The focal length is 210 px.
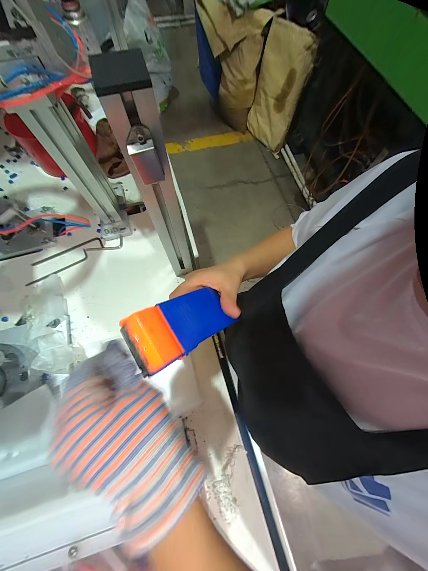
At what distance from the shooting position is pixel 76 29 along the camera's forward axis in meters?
0.508

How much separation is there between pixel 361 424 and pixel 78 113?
0.760m

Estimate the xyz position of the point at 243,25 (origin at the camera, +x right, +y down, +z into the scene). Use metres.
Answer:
(0.153, -1.350, 1.091)

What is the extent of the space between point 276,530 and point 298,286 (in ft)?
1.393

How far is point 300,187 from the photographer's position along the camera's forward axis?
1574 millimetres

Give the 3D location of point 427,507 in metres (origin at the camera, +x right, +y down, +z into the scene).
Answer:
(0.145, 0.150, 0.142)

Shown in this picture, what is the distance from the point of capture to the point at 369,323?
184 millimetres

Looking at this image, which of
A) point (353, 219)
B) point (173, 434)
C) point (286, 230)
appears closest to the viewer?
point (173, 434)

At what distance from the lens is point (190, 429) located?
1.229 feet

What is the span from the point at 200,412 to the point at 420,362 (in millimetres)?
339

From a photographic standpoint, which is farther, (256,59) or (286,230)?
(256,59)

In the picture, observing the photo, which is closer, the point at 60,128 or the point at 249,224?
the point at 60,128

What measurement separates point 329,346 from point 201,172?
64.99 inches

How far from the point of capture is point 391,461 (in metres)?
0.162

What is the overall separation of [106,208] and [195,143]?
1.527m

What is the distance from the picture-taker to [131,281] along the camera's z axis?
47.9 cm

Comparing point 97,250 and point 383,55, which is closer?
point 97,250

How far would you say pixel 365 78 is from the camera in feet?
3.217

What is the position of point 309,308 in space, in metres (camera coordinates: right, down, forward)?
(0.110, 0.026, 0.241)

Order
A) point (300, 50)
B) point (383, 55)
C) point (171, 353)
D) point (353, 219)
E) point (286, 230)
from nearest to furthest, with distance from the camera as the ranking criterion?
1. point (171, 353)
2. point (353, 219)
3. point (286, 230)
4. point (383, 55)
5. point (300, 50)

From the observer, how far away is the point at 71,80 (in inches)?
10.25

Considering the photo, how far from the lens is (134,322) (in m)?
0.196

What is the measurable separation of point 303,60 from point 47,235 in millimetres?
1573
